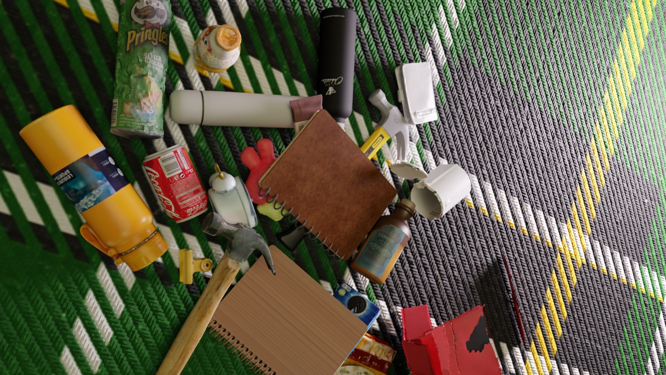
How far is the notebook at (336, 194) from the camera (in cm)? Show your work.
Edge pixels: (288, 145), (374, 223)
True size parallel to the image plane ≈ 19.4 cm
Apparent size = sqrt((374 - 288)^2 + (223 - 145)^2) = 116 px
Focal length ≈ 480 px
Depth = focal length * true size / apparent size = 480 * 19.4 / 116 = 80.3 cm
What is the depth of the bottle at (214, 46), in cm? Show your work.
Edge pixels: (217, 24), (217, 72)
True size parallel to the image plane ≈ 7.0 cm
Apparent size = 72 - 24 = 48 px
Depth = focal length * true size / apparent size = 480 * 7.0 / 48 = 70.0 cm
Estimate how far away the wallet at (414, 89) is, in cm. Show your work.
Edge pixels: (411, 62), (420, 124)
True size parallel to the image plane ≈ 11.7 cm
Apparent size = sqrt((420 - 411)^2 + (124 - 62)^2) = 63 px
Depth = focal length * true size / apparent size = 480 * 11.7 / 63 = 89.1 cm
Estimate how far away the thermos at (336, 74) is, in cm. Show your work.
Edge pixels: (344, 7), (341, 127)
True size parallel to the image plane ≈ 20.2 cm
Apparent size = sqrt((344 - 341)^2 + (127 - 7)^2) = 120 px
Depth = focal length * true size / apparent size = 480 * 20.2 / 120 = 80.8 cm
